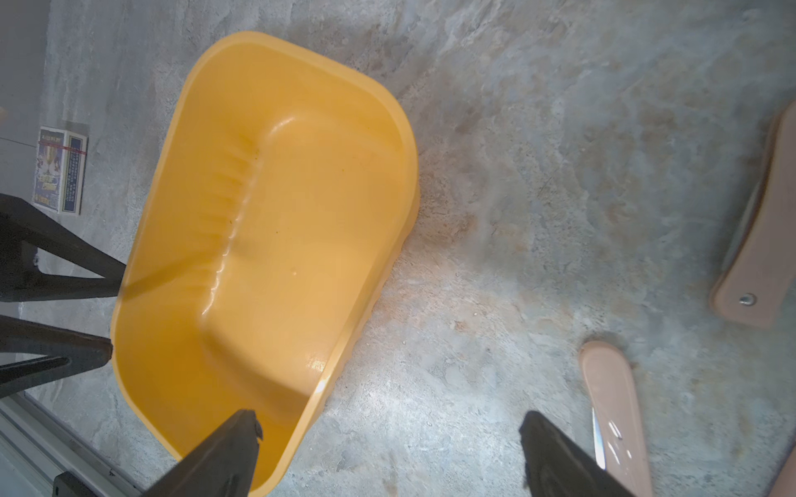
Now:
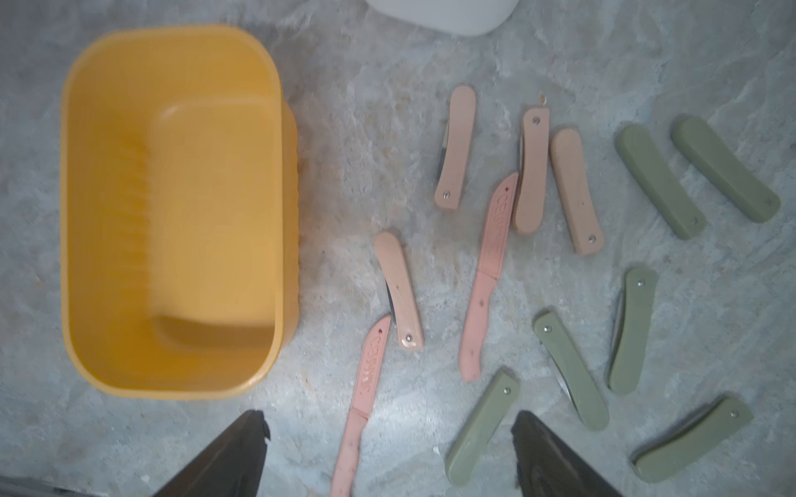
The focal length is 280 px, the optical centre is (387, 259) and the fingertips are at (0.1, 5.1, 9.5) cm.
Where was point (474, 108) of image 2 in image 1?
out of view
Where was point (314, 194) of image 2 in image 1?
[481, 266]
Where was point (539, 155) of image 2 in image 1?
out of view
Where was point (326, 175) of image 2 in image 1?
[503, 240]
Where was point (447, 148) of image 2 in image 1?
[761, 214]
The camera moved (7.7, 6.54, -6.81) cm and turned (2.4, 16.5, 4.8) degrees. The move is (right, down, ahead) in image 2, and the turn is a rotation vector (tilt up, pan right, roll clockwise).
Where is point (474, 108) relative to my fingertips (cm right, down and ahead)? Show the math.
Same point in image 1: out of view, so can't triangulate
Depth ≈ 24.3 cm
Right of the camera ≈ 7.6 cm
Down from the camera ≈ -12.3 cm
Offset = (right, down, depth) − fingertips = (7.6, -12.3, 24.3) − (0.1, 5.1, 9.5) = (7.5, -17.4, 14.8) cm
Would closing now pinch that exact spot? no
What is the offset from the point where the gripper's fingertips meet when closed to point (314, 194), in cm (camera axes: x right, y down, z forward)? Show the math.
Same point in image 1: (481, 266)
Lens distortion: small
Without the rotation = (481, 266) rotated by (-2.4, -16.5, -4.8) degrees = (398, 273)
Disparity in x = 398 − 314 = 84 px
Pixels from centre = 398 − 387 = 11 px
Depth = (focal length × move right − pixels from centre × move ahead) ÷ disparity = (280 × 7.7 − 11 × (-6.81)) ÷ 84 = (2156 − (-74.91)) ÷ 84 = 2230.91 ÷ 84 = 26.6 cm
Right of the camera ≈ -7.0 cm
Down from the camera ≈ -5.8 cm
Offset = (right, down, depth) − fingertips = (-7.0, -5.8, 26.6) − (0.1, 5.1, 9.5) = (-7.1, -10.9, 17.1) cm
Would closing now pinch that exact spot? no
